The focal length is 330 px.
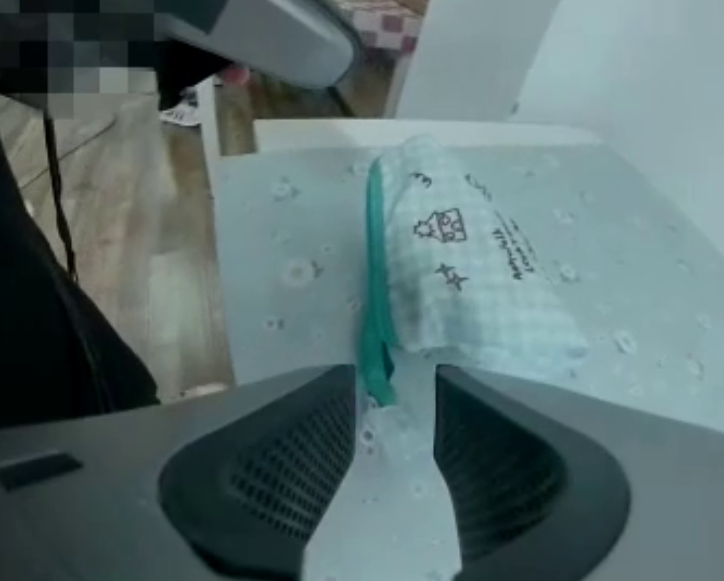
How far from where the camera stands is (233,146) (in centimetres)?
141.8

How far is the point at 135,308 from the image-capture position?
35.37 inches

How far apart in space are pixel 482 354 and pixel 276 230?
0.163m

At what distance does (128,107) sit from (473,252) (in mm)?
2006

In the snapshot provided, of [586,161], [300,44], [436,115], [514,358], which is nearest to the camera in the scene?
[300,44]

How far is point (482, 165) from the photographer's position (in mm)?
337

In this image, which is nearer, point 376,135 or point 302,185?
point 302,185

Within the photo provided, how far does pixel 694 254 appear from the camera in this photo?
32.5 cm

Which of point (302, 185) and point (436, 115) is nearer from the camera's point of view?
point (302, 185)

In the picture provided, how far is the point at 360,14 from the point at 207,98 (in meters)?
0.561

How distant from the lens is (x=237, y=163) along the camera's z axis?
0.267 m

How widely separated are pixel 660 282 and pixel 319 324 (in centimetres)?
35.5

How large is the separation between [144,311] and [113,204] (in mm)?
496

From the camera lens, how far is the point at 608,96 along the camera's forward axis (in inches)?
17.78

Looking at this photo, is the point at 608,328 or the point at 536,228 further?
the point at 536,228

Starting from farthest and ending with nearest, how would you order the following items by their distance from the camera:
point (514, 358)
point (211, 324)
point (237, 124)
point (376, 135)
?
1. point (237, 124)
2. point (211, 324)
3. point (376, 135)
4. point (514, 358)

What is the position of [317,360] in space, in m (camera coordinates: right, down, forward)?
(-0.026, 0.041, 0.194)

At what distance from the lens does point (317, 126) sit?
0.322 metres

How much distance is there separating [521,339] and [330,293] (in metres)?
0.119

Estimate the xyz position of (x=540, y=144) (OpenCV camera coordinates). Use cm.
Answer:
(26.7, -20.8, 40.7)

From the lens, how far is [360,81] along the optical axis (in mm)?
1444

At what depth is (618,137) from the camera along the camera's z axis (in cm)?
46.6

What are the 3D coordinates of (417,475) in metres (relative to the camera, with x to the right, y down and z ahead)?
(0.027, 0.100, 0.171)
